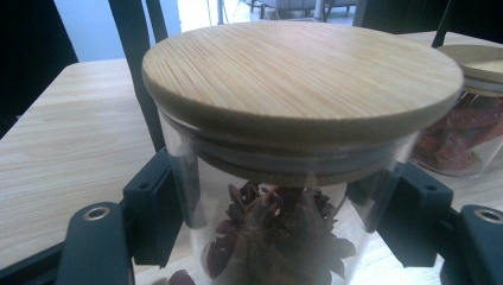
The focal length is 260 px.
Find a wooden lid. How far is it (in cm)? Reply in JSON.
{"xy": [284, 84], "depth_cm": 5.0}
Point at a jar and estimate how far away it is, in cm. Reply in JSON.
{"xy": [298, 102], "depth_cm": 4.4}
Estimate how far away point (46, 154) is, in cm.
26.5
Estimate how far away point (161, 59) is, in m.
0.06
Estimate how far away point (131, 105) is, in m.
0.36
